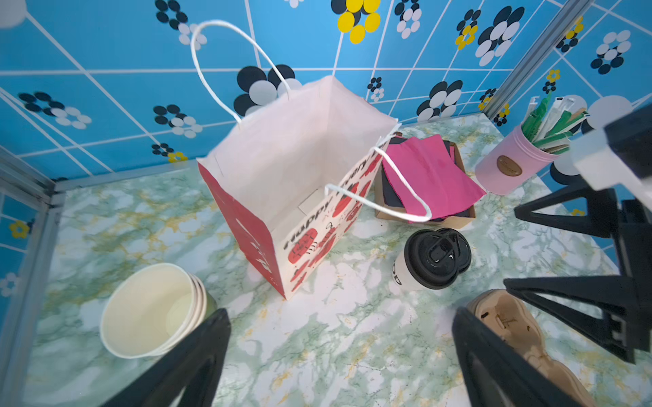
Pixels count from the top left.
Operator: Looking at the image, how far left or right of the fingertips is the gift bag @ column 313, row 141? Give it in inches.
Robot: left 1.6 inches
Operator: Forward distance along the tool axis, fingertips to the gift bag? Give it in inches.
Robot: 12.5 inches
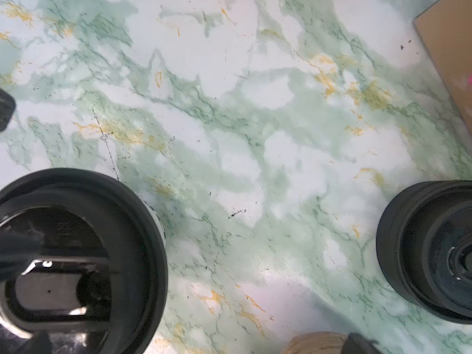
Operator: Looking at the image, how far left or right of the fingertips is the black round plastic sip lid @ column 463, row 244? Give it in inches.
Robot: right 6.6 inches
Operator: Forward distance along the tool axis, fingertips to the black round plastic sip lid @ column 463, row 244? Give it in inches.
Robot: 3.4 inches
